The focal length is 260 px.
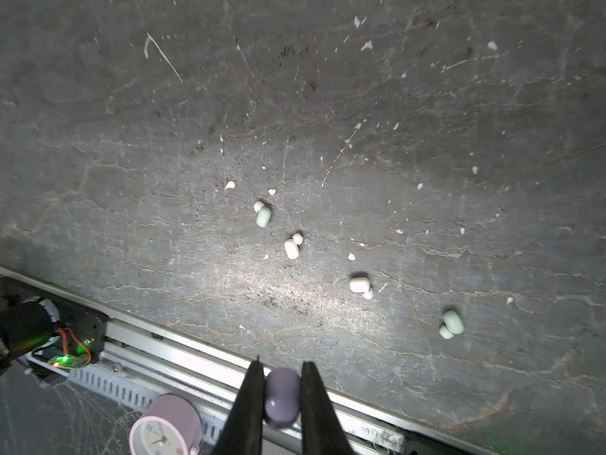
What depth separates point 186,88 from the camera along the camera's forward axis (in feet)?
0.961

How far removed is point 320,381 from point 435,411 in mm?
294

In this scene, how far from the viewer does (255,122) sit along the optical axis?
0.941ft

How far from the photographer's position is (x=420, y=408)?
29.6cm

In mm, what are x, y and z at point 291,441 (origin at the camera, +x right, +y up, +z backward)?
(-16, -251, -318)

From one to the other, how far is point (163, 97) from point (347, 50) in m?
0.219

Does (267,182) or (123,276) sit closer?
(267,182)

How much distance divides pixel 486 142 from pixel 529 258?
0.373ft

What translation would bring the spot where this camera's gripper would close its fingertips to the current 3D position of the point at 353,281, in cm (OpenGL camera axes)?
(6.2, -0.4, -18.8)

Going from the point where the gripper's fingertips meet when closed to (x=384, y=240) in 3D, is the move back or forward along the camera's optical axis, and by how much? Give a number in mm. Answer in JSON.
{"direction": "forward", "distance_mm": 189}

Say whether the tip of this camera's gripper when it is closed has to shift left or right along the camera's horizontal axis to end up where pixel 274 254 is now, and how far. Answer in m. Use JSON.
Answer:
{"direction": "left", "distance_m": 0.027}

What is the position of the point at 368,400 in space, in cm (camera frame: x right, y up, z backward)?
(7.4, -18.8, -30.3)

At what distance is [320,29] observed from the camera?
26.9 centimetres

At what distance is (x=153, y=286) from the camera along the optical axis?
0.326 metres

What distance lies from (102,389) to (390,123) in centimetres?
50.8

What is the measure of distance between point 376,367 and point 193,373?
0.779 ft

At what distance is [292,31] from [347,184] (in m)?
0.164

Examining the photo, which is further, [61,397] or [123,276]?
[61,397]

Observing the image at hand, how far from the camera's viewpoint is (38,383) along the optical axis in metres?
0.366

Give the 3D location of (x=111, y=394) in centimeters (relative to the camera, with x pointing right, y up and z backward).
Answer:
(-28.0, -22.8, -34.8)

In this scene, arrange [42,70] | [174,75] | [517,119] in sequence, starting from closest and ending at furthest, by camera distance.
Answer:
1. [517,119]
2. [174,75]
3. [42,70]

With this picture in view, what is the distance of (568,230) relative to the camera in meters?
0.261

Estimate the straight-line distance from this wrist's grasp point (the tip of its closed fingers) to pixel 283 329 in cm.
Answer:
22.4

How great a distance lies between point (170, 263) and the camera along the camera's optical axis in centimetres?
31.8

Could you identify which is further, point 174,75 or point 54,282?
point 54,282

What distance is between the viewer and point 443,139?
266 mm

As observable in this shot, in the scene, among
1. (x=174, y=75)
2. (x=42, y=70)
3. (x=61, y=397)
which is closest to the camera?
(x=174, y=75)
